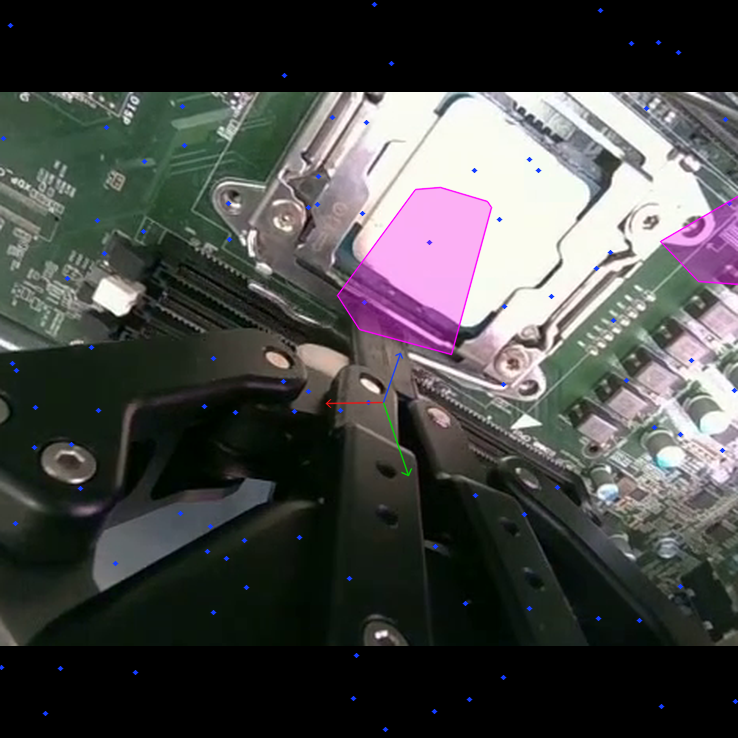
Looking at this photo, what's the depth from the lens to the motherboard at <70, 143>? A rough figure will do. The camera is 140 mm from the motherboard at <70, 143>.
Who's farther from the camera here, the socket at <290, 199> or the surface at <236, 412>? Farther: the socket at <290, 199>
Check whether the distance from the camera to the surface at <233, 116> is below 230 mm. yes
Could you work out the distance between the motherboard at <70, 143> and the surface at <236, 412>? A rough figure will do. Looks like 85 mm.
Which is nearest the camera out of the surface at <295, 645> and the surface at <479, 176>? The surface at <295, 645> sits closer.
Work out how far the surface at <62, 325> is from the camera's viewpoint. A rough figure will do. 165 mm or so.
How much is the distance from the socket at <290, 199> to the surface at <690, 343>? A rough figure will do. 108 mm or so.
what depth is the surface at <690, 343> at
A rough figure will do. 166 mm from the camera.
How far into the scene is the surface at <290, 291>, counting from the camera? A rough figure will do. The camera is 162 mm from the surface at <290, 291>.
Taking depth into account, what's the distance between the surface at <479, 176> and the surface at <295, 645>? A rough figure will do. It comes to 107 mm.
